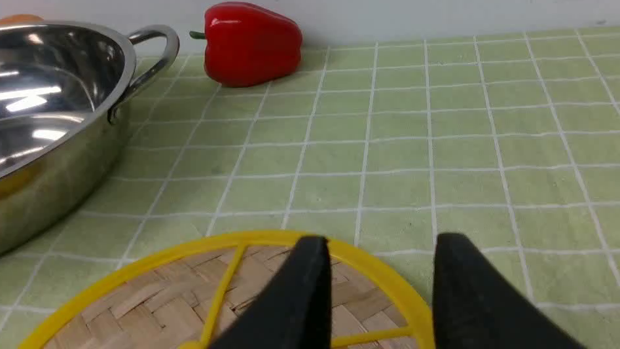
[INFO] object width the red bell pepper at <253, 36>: 8.5 centimeters.
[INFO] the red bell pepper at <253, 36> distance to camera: 48.9 centimeters.
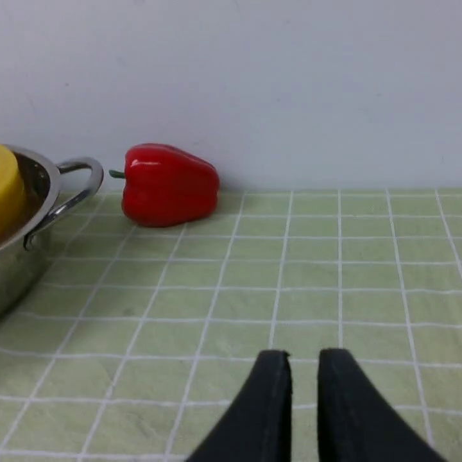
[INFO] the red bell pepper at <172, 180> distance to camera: 48.9 centimeters.
